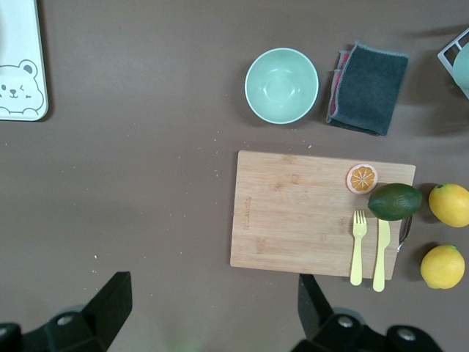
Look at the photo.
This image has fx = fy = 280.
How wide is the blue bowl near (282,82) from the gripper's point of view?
Just about 12.0 cm.
